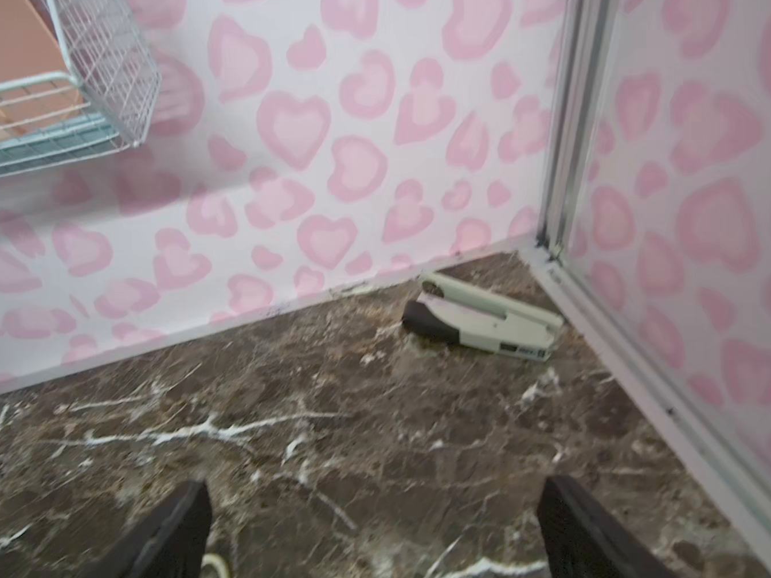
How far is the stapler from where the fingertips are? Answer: 30.6 centimetres
